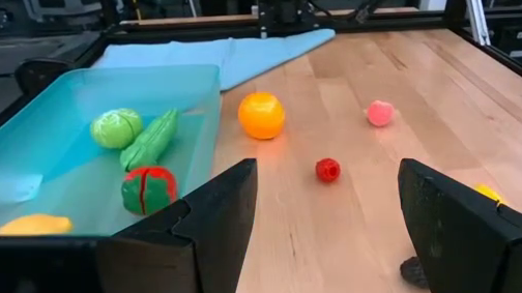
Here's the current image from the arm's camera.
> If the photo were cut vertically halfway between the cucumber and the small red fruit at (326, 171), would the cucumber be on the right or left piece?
Left
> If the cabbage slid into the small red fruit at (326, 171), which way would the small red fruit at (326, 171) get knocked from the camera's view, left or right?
Right
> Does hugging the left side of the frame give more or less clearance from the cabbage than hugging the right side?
Less
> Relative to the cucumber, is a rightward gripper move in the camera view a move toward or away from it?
Away from
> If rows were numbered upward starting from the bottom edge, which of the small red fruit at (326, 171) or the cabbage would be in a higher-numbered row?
The cabbage
